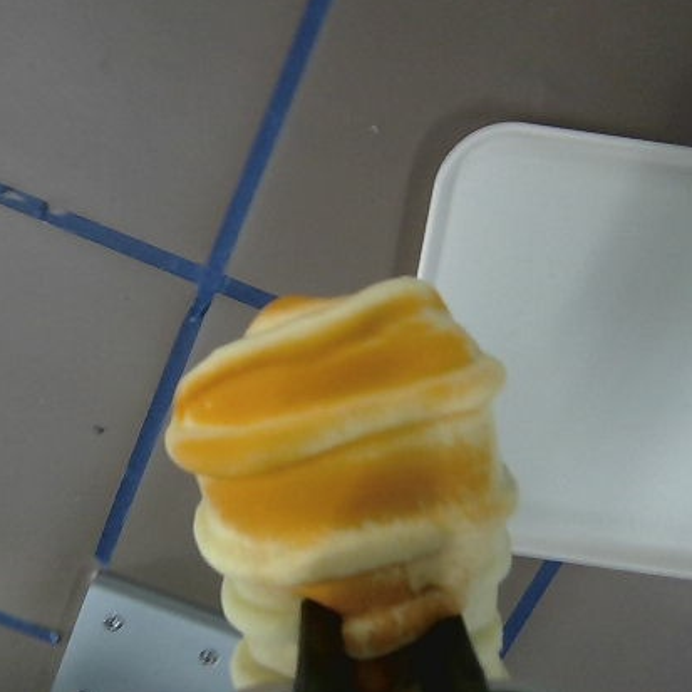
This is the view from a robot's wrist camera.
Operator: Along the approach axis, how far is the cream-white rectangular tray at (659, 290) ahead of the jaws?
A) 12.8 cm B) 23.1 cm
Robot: B)
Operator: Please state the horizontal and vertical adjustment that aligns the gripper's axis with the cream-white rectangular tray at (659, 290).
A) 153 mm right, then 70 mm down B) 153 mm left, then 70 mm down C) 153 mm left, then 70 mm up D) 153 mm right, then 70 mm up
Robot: D)
